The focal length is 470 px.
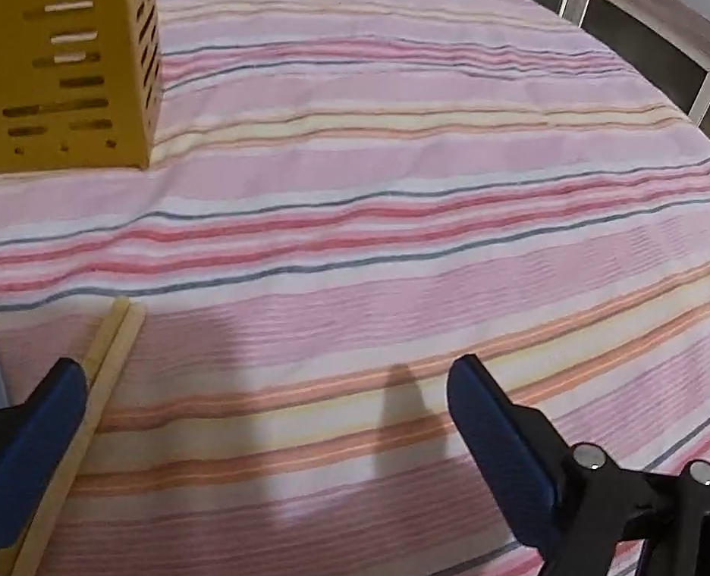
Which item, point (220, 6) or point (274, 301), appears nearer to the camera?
point (274, 301)

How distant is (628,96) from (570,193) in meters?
0.17

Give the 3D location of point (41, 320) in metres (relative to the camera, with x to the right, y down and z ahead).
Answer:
(-0.101, 0.014, 0.128)

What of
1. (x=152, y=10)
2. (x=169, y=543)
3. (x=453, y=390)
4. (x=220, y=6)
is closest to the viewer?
(x=169, y=543)

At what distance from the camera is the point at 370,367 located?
0.15 meters

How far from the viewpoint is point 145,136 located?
17.7 cm

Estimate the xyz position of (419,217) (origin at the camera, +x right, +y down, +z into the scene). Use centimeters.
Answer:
(2.7, -2.8, 18.8)

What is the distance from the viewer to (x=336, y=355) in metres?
0.15

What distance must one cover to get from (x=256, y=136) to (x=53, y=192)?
0.312 feet

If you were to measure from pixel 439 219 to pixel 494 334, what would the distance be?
0.06 meters

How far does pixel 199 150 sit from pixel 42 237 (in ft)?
0.26

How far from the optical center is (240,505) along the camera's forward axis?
0.370 ft

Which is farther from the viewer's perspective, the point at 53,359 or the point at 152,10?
the point at 152,10

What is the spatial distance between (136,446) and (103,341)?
3.6 cm

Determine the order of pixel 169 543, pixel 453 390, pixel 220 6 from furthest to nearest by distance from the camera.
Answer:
1. pixel 220 6
2. pixel 453 390
3. pixel 169 543

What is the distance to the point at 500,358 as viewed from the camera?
0.15m

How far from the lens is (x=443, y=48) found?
294 mm

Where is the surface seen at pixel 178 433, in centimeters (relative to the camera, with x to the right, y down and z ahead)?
(-4.7, 4.2, 12.1)

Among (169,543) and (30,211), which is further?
(30,211)

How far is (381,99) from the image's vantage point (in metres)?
0.24

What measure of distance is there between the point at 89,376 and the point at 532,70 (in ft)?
1.10

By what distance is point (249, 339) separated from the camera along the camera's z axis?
0.14 meters

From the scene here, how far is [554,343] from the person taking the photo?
0.16 m
